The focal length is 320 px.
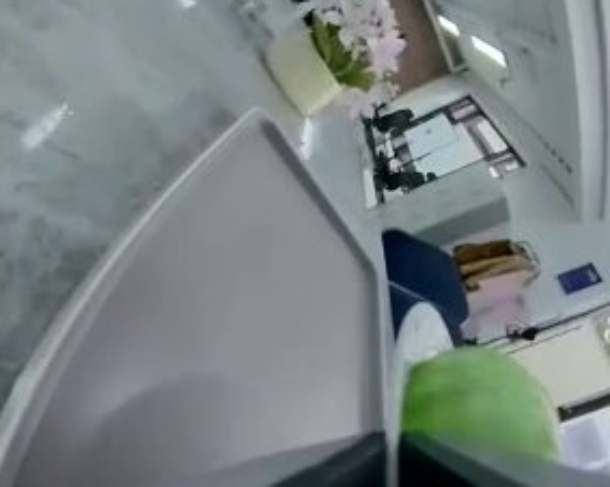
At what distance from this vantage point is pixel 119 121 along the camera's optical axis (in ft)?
0.690

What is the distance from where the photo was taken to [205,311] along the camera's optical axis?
204 mm

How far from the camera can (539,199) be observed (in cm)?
368.3

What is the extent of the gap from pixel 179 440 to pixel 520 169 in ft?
17.428

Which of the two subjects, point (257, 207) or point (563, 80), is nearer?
point (257, 207)

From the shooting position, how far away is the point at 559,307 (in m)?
2.748

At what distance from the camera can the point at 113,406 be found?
0.445ft

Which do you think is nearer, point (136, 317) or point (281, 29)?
point (136, 317)

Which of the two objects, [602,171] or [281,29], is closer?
[281,29]

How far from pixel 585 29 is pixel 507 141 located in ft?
9.926

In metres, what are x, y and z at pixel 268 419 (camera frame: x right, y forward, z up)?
(-0.028, 0.202, -0.116)

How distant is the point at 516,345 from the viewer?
9.529ft

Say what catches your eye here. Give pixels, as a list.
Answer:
- dish [408,356]
- vegetable [477,406]

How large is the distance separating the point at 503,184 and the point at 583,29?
8.705 ft

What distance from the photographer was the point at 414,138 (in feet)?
17.997

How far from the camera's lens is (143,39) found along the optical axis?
0.847ft

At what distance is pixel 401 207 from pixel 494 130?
8.020 feet

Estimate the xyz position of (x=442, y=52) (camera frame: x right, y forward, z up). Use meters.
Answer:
(2.473, 5.493, 3.778)
